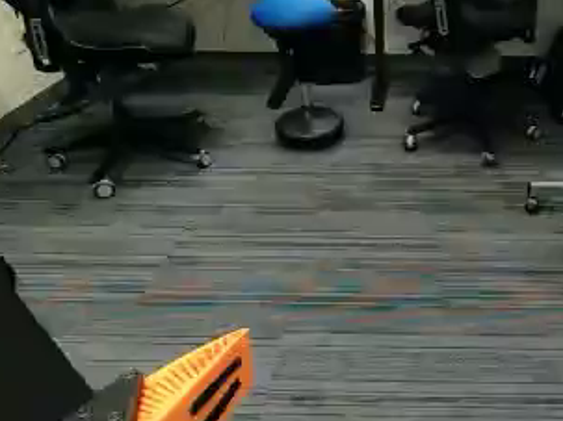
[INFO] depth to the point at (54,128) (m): 2.57
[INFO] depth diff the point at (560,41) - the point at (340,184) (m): 0.36
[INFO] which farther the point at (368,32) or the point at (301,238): point at (368,32)
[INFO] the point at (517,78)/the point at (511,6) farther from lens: point at (517,78)
